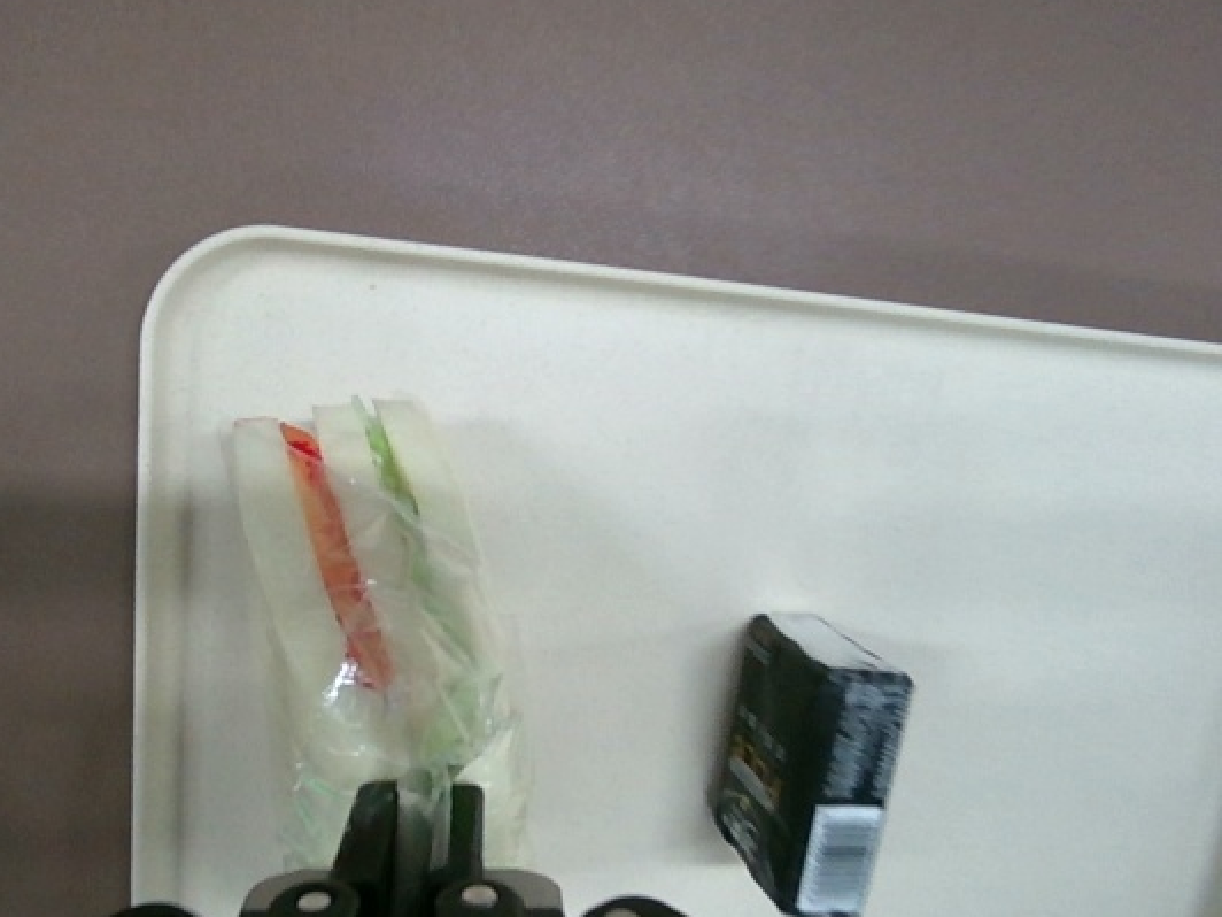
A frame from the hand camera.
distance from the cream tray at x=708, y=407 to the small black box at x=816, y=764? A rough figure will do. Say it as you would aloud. Four inches
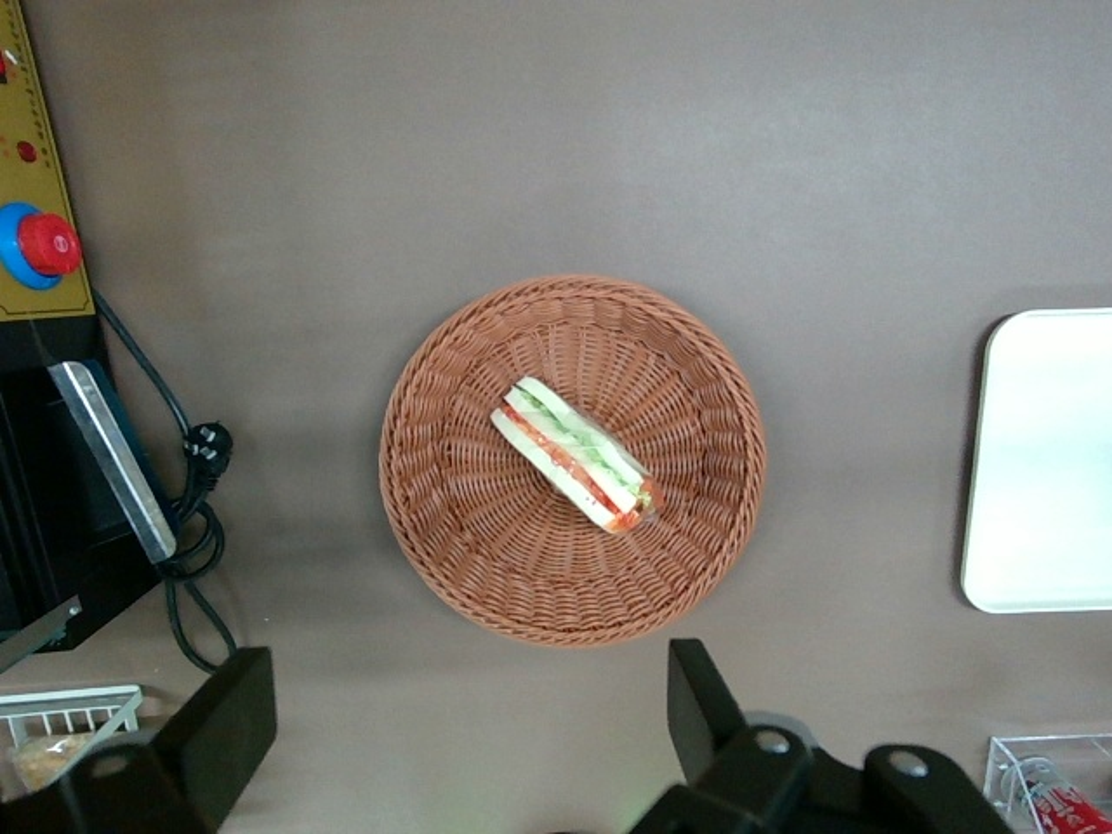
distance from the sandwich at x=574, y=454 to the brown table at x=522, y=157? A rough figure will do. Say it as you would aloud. Nine inches
